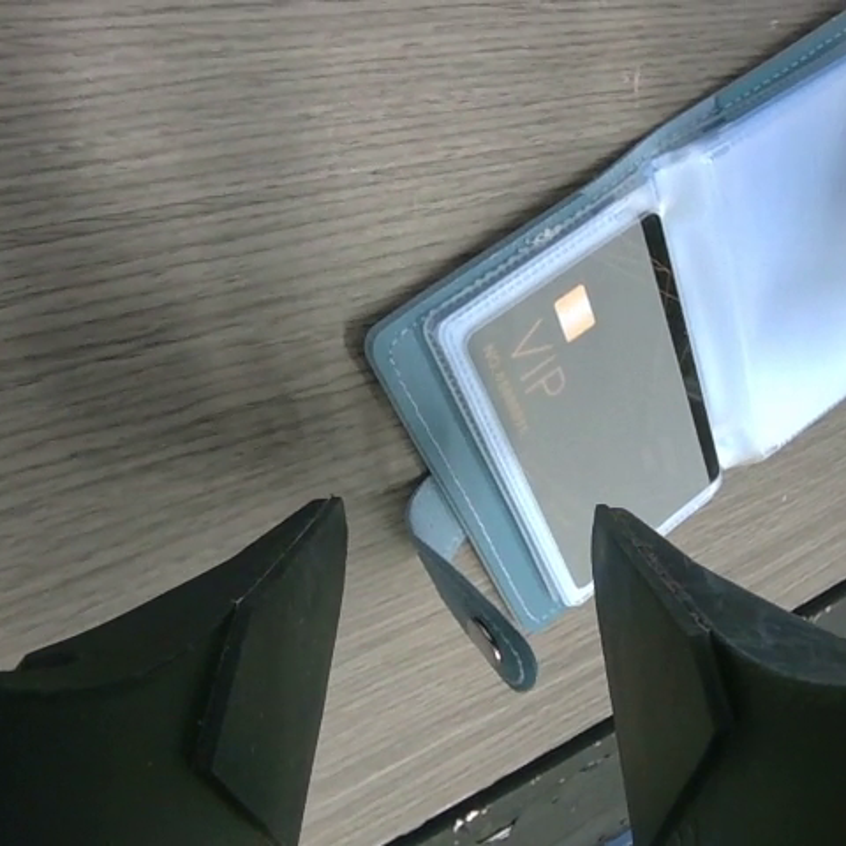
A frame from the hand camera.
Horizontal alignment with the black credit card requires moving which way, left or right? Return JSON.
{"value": "right"}

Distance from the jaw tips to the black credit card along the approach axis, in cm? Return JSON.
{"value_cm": 4.0}

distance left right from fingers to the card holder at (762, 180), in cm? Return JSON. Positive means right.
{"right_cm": 7.0}

